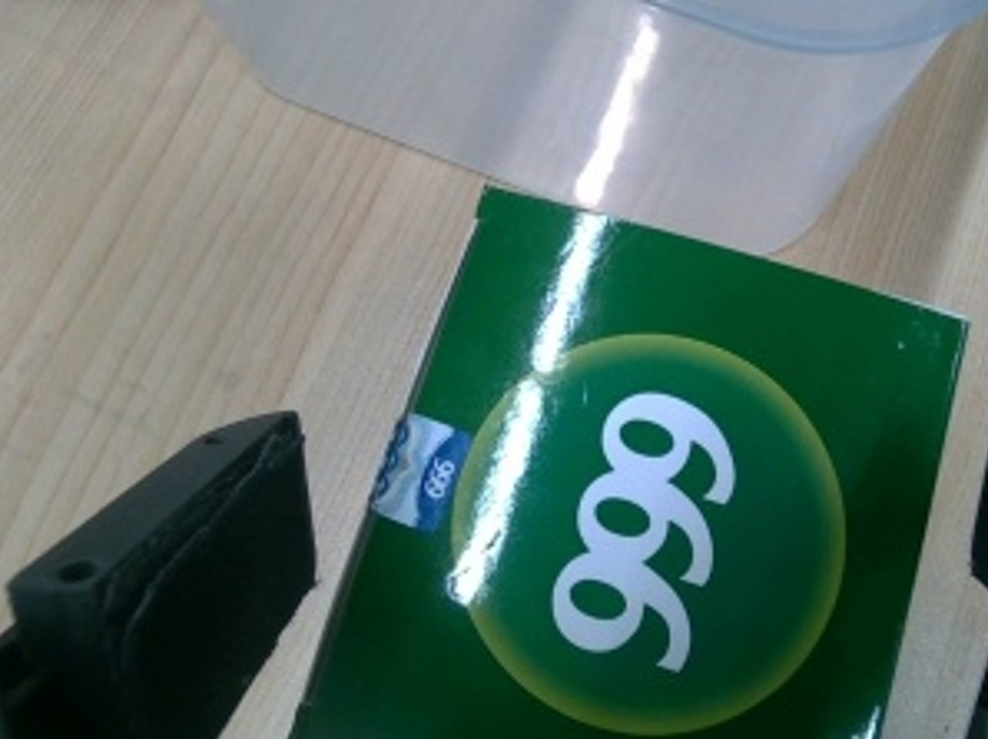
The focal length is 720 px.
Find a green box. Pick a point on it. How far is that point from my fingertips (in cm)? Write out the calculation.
Where the fingertips would meet: pixel (632, 439), depth: about 11.2 cm
Green box: pixel (618, 621), depth: about 9.7 cm
Forward = object depth - fingertip depth = 9.7 - 11.2 = -1.5 cm
Right of the fingertips: about -0.3 cm
Down from the fingertips: about 2.4 cm
Total distance = sqrt(forward^2 + right^2 + down^2) = sqrt((-1.5)^2 + (-0.3)^2 + 2.4^2) = 2.8 cm
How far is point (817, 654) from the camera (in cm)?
9.6
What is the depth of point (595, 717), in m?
0.095
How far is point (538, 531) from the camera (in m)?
0.100
